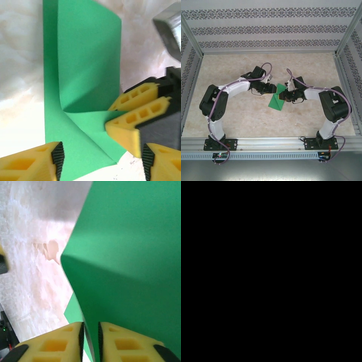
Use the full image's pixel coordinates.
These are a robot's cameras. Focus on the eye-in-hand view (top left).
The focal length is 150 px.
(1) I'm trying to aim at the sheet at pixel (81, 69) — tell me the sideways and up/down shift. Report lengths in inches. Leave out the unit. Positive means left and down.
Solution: (+0.9, -0.9)
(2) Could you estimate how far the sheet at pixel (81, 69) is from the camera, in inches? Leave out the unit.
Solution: 6.5
